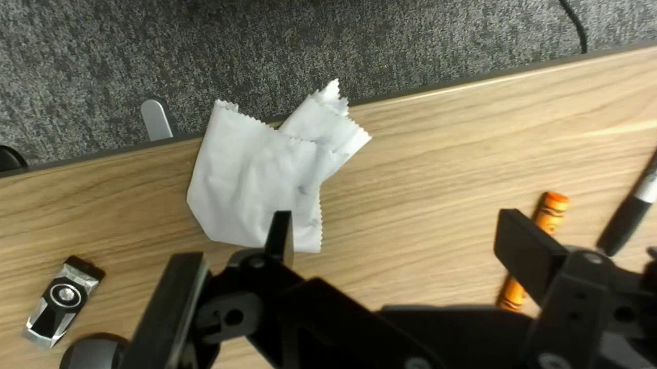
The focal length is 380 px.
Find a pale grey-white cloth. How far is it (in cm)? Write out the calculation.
Pixel: (251, 179)
Opposite edges: (204, 136), (329, 177)
Apparent span = √((329 − 204)² + (177 − 136)²) = 132 px
Physical span ≈ 9.0 cm
Distance = focal length × physical span / apparent span = 380 × 9.0 / 132 = 25.9 cm
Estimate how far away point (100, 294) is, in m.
0.301
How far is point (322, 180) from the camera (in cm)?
26.7
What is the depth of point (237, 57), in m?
0.917
